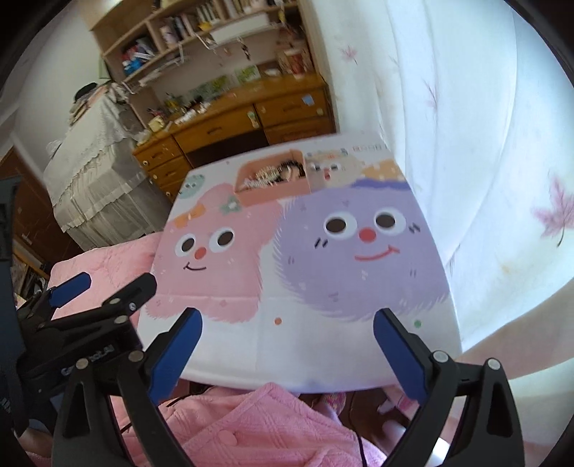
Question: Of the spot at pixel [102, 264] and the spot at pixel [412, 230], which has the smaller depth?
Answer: The spot at pixel [412, 230] is closer to the camera.

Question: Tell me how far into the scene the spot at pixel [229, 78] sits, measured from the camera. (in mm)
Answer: The depth is 1131 mm.

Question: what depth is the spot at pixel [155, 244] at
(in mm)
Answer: Estimated at 756 mm.

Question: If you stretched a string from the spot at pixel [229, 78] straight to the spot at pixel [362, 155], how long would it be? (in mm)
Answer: Somewhere around 1249 mm.

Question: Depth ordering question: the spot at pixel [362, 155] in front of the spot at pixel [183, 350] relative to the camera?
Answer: no

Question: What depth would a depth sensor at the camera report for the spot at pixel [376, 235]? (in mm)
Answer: Around 391 mm.

